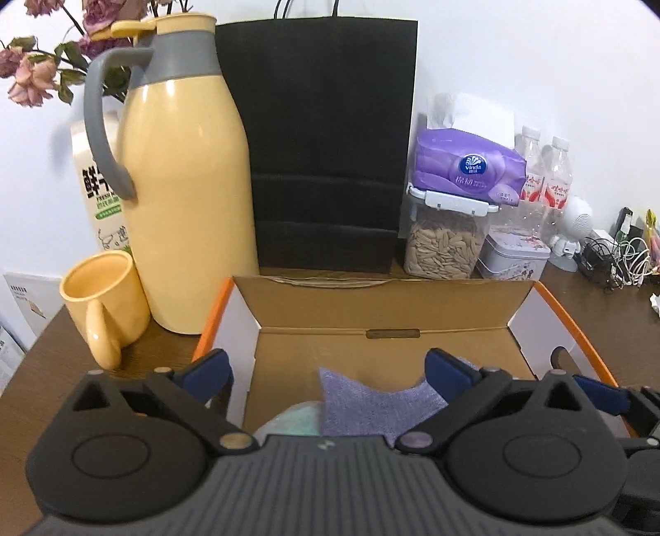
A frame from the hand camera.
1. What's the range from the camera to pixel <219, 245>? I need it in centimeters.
Roughly 27.0 centimeters
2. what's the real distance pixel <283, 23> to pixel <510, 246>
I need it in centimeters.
Roughly 40.7 centimeters
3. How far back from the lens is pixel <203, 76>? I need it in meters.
Roughly 0.204 meters
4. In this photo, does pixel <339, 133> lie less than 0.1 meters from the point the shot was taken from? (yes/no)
No
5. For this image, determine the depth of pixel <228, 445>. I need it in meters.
Roughly 0.057 meters
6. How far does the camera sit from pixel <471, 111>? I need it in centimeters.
Roughly 33.4 centimeters
